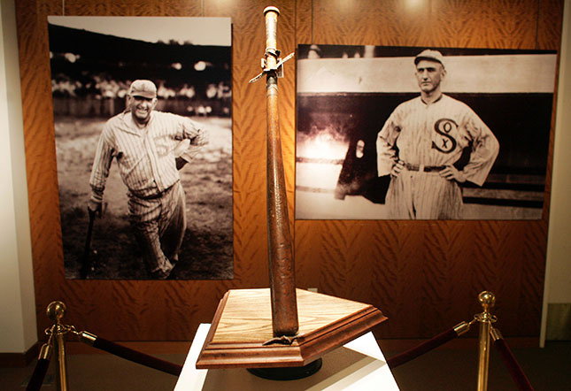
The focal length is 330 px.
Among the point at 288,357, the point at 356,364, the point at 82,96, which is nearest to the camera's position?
the point at 288,357

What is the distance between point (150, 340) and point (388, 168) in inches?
97.8

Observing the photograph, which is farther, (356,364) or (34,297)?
(34,297)

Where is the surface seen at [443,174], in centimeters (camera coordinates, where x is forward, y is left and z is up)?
(273, -131, 17)

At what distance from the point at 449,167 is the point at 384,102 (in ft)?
2.51

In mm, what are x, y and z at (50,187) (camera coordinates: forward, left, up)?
(2697, 1934, 69)

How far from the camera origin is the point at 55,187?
8.83 feet

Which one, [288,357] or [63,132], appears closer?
[288,357]

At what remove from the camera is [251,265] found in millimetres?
2789

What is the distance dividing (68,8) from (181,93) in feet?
3.55

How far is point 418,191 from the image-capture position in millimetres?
2742

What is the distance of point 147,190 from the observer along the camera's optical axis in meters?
2.67

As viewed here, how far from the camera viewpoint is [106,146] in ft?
8.65

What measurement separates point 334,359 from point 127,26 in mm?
2738

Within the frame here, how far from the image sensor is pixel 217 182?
8.87 feet

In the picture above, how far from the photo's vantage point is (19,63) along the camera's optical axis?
260cm

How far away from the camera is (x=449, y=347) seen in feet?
9.58

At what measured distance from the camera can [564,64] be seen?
2.69m

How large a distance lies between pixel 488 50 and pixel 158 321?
354cm

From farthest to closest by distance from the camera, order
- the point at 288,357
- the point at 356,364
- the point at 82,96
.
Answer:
the point at 82,96 > the point at 356,364 > the point at 288,357

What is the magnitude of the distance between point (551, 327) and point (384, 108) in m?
2.50

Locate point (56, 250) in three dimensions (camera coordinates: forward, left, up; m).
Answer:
(2.75, 1.92, -0.46)

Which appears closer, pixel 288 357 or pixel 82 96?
pixel 288 357
